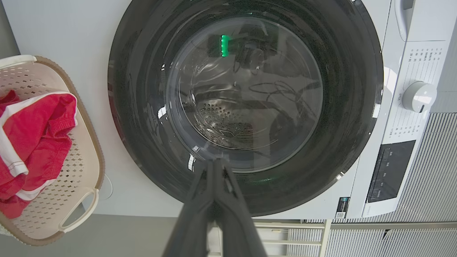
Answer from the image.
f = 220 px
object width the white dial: 0.057 m
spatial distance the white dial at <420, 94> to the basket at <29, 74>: 0.729 m
